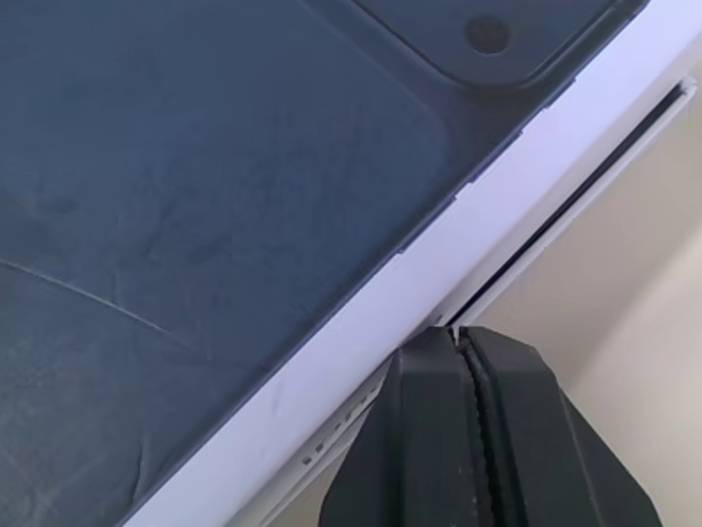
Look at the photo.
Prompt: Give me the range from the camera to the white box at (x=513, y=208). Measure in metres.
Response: It's roughly 0.09 m from the lens.

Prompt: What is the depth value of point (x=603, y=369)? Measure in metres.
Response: That's 0.12 m.

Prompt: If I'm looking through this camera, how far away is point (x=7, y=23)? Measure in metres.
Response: Around 0.11 m.

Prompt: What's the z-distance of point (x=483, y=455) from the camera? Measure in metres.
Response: Close to 0.07 m.

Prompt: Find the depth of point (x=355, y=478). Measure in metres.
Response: It's roughly 0.07 m from the lens.

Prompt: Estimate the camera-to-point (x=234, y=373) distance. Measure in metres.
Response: Around 0.09 m.

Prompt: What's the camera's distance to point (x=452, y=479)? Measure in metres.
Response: 0.06 m.

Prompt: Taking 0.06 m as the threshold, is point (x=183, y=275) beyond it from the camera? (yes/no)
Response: yes

